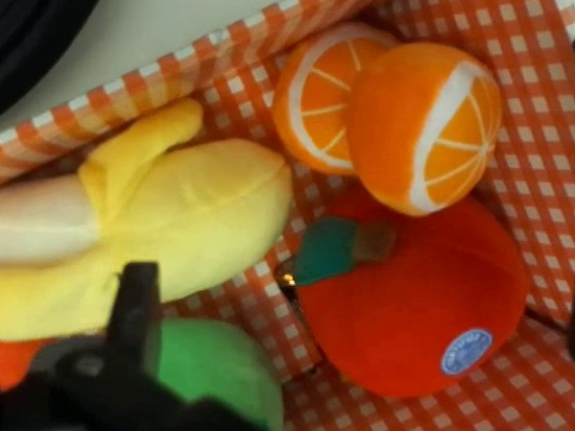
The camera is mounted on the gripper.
<question>Does the spot at pixel column 571, row 95 fall at a range of less than 10 cm from the camera? True or false?</question>
<answer>False</answer>
<question>What is the depth value of the green pear at column 218, row 369?</question>
<answer>26.7 cm</answer>
<question>what is distance between the spot at pixel column 462, row 339 and the green pear at column 218, row 369</question>
<answer>8.2 cm</answer>
<question>So how far away from us is the spot at pixel column 554, row 316 in this picture?</question>
<answer>30.3 cm</answer>
